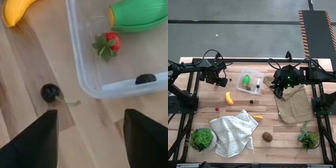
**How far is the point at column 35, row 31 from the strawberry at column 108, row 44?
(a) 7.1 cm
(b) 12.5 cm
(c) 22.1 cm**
b

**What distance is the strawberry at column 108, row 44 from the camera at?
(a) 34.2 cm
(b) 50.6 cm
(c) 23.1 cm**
a

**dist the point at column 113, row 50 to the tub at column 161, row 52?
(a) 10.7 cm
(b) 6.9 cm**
b

